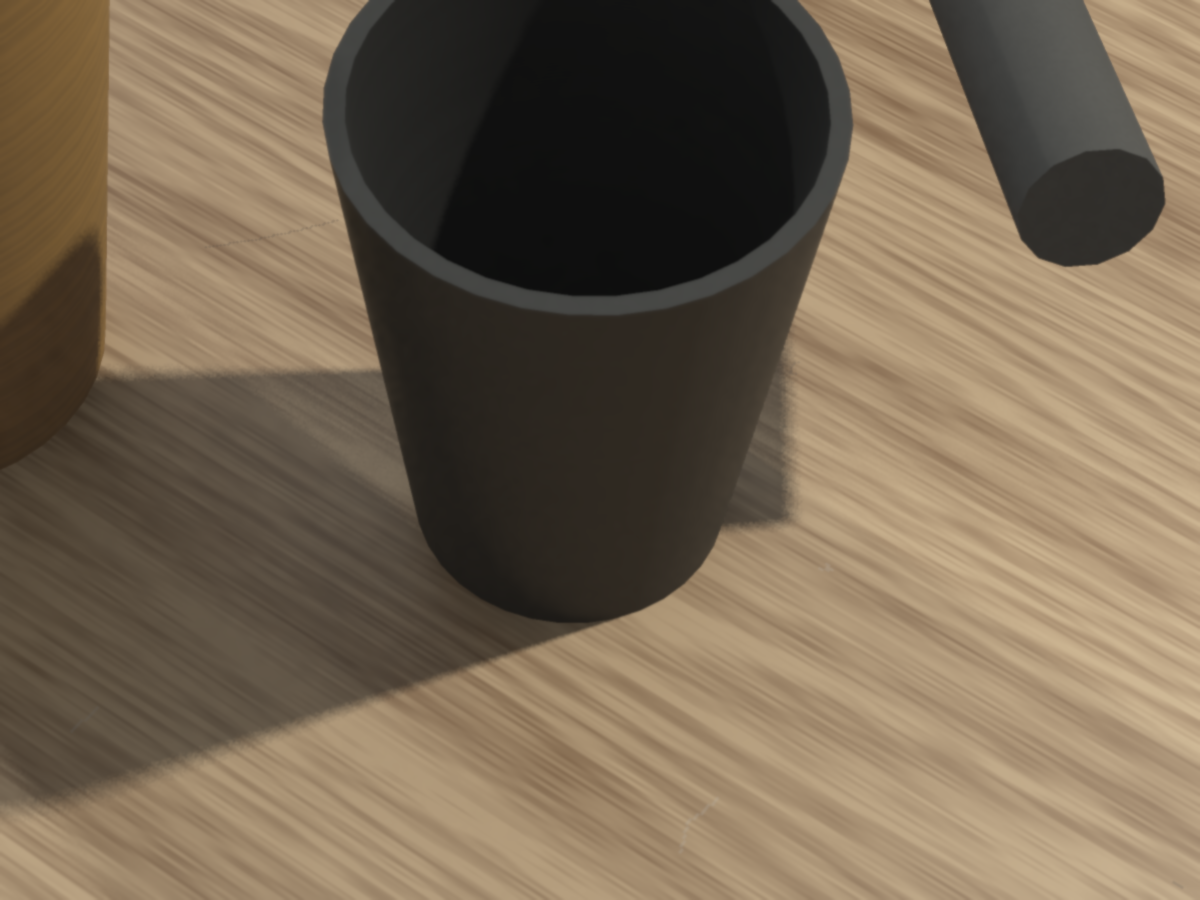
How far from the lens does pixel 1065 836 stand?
1.397ft

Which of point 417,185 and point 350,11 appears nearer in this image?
point 417,185

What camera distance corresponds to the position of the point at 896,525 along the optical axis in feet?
1.500

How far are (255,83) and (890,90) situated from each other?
11.3 cm

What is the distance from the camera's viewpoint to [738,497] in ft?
1.507

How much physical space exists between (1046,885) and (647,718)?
0.212 feet

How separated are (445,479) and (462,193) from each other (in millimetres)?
45

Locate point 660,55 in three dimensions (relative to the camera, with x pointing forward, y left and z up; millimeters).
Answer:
(417, -9, 58)

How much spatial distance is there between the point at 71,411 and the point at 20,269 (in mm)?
50

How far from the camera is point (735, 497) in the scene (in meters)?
0.459

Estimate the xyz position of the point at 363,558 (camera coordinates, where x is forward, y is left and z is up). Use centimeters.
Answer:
(45.0, 3.7, -1.7)

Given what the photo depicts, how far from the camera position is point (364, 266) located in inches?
15.23

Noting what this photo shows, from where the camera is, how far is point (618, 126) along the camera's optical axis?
0.429m

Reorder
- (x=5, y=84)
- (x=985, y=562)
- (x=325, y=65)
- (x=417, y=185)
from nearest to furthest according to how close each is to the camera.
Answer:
(x=5, y=84)
(x=417, y=185)
(x=985, y=562)
(x=325, y=65)

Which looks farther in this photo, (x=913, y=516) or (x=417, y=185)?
(x=913, y=516)

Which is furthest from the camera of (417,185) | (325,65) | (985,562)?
(325,65)

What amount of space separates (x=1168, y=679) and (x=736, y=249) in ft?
0.312

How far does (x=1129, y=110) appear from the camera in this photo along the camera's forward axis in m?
0.418

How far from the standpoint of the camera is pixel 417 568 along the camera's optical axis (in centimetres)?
44.9

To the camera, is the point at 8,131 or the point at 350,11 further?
the point at 350,11

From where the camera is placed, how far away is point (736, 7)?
1.323 ft

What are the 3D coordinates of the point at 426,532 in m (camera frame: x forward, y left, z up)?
(0.447, 0.027, -0.013)

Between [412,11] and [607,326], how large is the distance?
0.204ft
